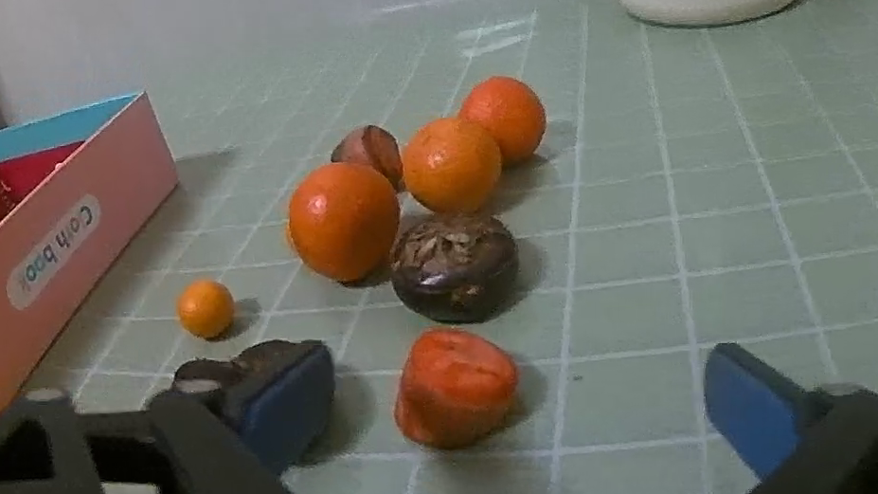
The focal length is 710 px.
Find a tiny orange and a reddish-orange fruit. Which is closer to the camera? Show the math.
Tiny orange: at (500, 103), depth ≈ 29.3 cm
Reddish-orange fruit: at (342, 210), depth ≈ 23.7 cm
Compare the depths: 23.7 < 29.3
Closer to the camera: reddish-orange fruit
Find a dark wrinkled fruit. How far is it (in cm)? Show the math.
Location: (453, 262)
Edges: (391, 268), (517, 268)
Apparent size = 517 - 391 = 126 px
Physical size ≈ 4.0 cm
Distance = focal length * physical size / apparent size = 710 * 4.0 / 126 = 22.5 cm
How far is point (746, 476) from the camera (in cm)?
14.9
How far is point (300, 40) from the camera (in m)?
0.595
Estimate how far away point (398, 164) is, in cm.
31.0
